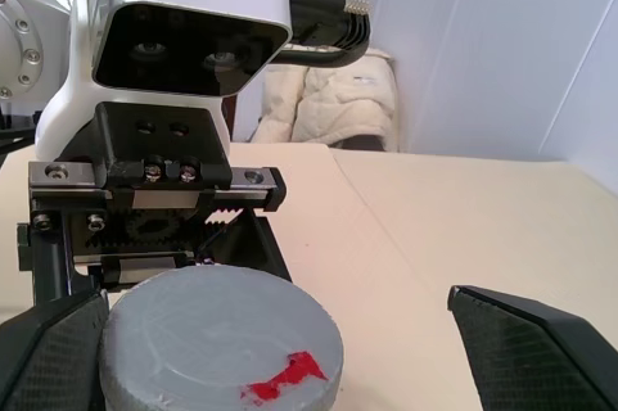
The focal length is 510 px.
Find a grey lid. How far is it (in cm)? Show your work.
Position in the image: (197, 334)
Edges: (103, 348), (339, 378)
Apparent size = √((339 - 103)² + (378 - 348)²) = 238 px
Actual size ≈ 4.1 cm
Depth = focal length × actual size / apparent size = 510 × 4.1 / 238 = 8.8 cm
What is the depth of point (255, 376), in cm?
8.7
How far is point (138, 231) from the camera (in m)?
0.16
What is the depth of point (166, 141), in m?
0.14
